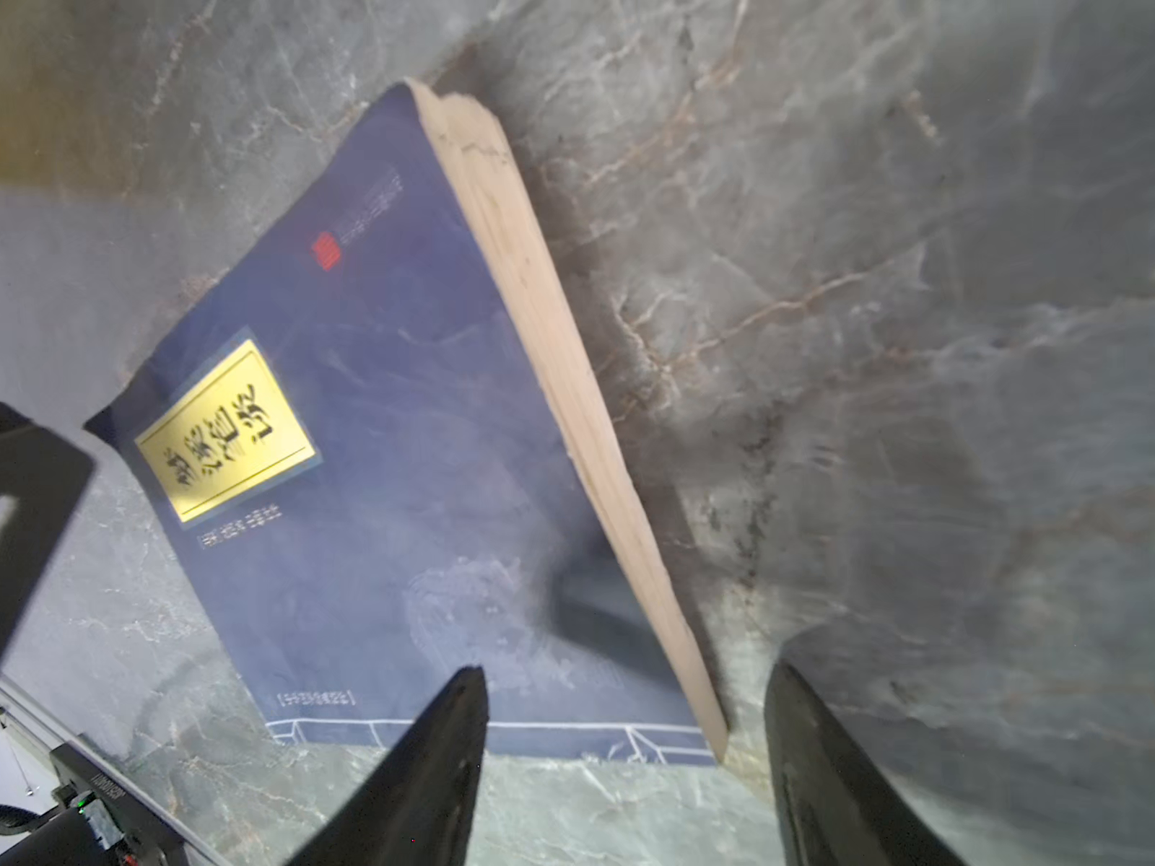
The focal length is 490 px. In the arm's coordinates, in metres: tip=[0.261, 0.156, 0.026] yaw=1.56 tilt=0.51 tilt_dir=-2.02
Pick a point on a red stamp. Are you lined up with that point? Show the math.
Red stamp: at (325, 247)
Going straight down, the gripper lands at: (631, 674)
Error right in the image ≈ -0.063 m
Error up in the image ≈ 0.078 m
Image right, in the arm's axes = (cos(yaw), sin(yaw)) = (cos(1.56), sin(1.56)) = (0.011, 1.000)
Image up, in the arm's axes = (-sin(yaw), cos(yaw)) = (-1.000, 0.011)
Move = error right × image right + error up × image up = -0.063 × (0.011, 1.000) + 0.078 × (-1.000, 0.011) = (-0.079, -0.062) m
Target = tip + move = (0.261, 0.156) + (-0.079, -0.062) = (0.182, 0.094) m
Length of the move = √((-0.079)² + (-0.062)²) = 0.100 m
Lined up (within 0.02 m)? 0.100 ≥ 0.02, so no
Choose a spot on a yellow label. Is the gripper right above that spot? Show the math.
Yellow label: at (229, 437)
Going straight down, the gripper lands at: (631, 674)
Error right in the image ≈ -0.126 m
Error up in the image ≈ 0.032 m
Image right, in the arm's axes = (cos(yaw), sin(yaw)) = (cos(1.56), sin(1.56)) = (0.011, 1.000)
Image up, in the arm's axes = (-sin(yaw), cos(yaw)) = (-1.000, 0.011)
Move = error right × image right + error up × image up = -0.126 × (0.011, 1.000) + 0.032 × (-1.000, 0.011) = (-0.033, -0.126) m
Target = tip + move = (0.261, 0.156) + (-0.033, -0.126) = (0.228, 0.030) m
Length of the move = √((-0.033)² + (-0.126)²) = 0.130 m
Lined up (within 0.02 m)? 0.130 ≥ 0.02, so no
